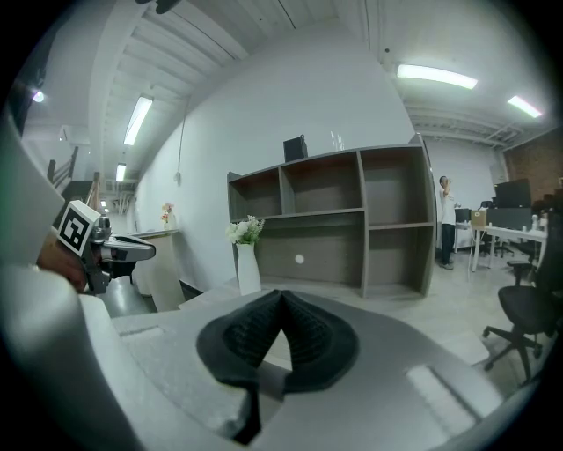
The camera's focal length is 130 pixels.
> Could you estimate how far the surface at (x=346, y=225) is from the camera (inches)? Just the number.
22.4
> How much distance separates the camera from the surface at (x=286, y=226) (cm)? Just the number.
70.2
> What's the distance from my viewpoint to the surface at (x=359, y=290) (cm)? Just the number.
49.3
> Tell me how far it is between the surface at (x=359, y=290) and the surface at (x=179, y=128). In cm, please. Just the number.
245.0
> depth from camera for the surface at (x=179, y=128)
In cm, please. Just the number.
125.8
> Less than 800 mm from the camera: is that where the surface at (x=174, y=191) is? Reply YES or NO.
NO
